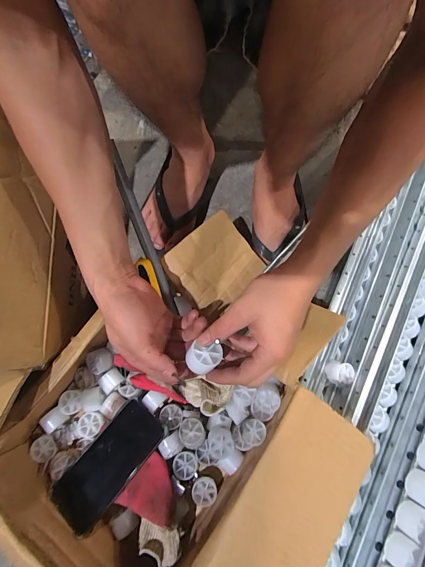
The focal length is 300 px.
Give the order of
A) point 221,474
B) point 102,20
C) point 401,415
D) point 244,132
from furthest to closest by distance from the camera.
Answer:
1. point 244,132
2. point 221,474
3. point 401,415
4. point 102,20

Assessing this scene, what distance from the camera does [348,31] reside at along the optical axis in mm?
181

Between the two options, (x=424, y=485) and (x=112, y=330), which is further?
(x=424, y=485)

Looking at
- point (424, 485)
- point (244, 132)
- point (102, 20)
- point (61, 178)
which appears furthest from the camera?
point (244, 132)

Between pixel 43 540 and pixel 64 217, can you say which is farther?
pixel 43 540

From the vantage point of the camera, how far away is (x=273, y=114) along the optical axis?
1.037 feet

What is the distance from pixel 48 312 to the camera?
1.253 feet

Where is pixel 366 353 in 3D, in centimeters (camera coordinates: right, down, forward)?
(22.5, 10.3, 44.1)

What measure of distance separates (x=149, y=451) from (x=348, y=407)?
285mm

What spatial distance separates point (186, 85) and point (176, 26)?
65mm

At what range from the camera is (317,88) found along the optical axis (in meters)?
0.233

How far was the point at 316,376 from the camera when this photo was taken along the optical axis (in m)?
0.446

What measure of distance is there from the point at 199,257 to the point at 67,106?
23.2 centimetres

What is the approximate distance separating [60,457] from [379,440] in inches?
17.82

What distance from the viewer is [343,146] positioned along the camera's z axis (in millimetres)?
309

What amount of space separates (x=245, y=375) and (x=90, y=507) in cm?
30.6

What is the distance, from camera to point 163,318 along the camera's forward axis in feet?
1.189

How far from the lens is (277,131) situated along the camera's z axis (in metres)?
0.338

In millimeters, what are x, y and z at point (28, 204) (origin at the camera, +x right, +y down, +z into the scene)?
(-227, -97, 370)

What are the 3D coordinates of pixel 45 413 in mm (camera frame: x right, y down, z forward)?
(-247, 192, 445)

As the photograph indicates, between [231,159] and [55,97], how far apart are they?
1.234 feet

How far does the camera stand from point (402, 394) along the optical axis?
41.5cm

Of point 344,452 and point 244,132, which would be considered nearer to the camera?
point 344,452
